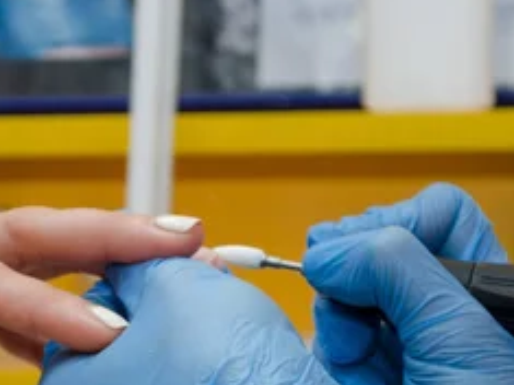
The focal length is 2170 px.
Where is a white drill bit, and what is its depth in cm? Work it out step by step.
Pixel: (252, 259)
Opposite edges: (213, 250), (300, 267)
Size in pixels = √((300 − 213)² + (267 − 250)²) = 89 px
Actual size ≈ 2.7 cm
Distance from the camera = focal length × actual size / size in pixels = 2170 × 2.7 / 89 = 65.8 cm
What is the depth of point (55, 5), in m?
1.126
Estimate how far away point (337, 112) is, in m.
1.065
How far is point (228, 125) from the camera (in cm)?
107.2
